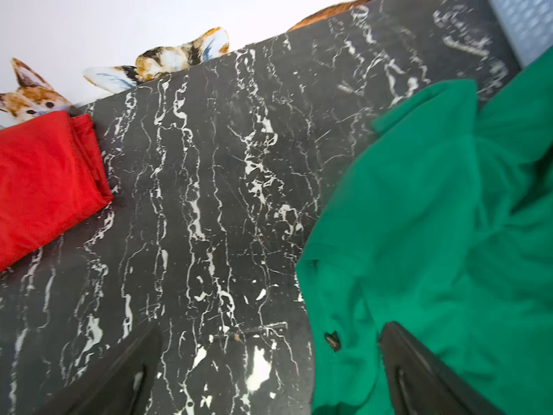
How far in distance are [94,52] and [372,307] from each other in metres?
0.573

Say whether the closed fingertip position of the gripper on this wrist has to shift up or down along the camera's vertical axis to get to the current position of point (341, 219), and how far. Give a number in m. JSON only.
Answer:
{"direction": "up", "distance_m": 0.035}

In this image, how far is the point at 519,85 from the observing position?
26.6 cm

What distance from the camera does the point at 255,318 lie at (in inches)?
11.02

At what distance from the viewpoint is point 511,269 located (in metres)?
0.249

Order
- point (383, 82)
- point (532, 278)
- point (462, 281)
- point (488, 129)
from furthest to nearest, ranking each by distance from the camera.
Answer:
1. point (383, 82)
2. point (488, 129)
3. point (532, 278)
4. point (462, 281)

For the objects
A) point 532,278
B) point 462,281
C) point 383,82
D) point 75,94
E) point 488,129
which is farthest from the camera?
point 75,94

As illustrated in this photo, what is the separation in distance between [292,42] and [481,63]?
0.283 m

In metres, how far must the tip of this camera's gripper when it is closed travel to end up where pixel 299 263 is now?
0.188

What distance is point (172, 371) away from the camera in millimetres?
279

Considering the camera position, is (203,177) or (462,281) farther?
(203,177)

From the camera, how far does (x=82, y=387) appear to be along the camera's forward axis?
6.2 centimetres

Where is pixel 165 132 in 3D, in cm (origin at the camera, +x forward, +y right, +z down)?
(39.8, -19.4, -12.2)

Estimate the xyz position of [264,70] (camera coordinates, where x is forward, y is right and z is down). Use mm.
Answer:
(398, -21, -223)

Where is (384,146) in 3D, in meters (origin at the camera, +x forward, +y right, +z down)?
(0.290, 0.134, -0.072)

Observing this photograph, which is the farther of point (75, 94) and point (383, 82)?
point (75, 94)

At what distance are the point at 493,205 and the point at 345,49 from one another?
11.68 inches

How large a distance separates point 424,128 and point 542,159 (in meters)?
0.117

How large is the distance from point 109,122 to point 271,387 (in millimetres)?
494

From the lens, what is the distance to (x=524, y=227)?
0.836 feet

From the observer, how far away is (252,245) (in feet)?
1.010

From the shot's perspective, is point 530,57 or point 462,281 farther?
point 530,57

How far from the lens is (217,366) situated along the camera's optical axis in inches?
10.69

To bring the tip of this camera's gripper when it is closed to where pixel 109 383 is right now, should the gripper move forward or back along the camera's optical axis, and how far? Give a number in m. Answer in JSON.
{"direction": "back", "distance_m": 0.028}

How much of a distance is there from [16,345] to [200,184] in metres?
0.339

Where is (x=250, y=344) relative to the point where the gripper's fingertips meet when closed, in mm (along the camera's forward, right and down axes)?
(176, -29, 101)

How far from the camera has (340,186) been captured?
29.2 centimetres
